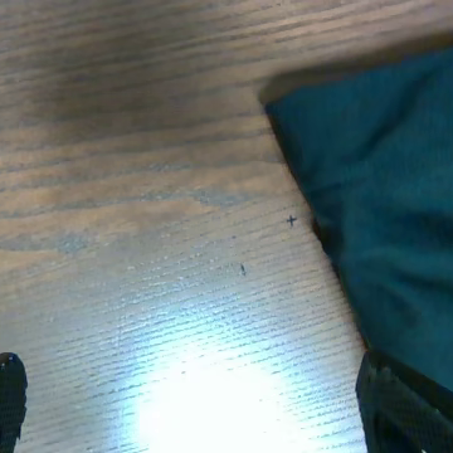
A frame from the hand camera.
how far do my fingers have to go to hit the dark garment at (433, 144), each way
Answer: 13.4 cm right / 1.7 cm up / 14.4 cm forward
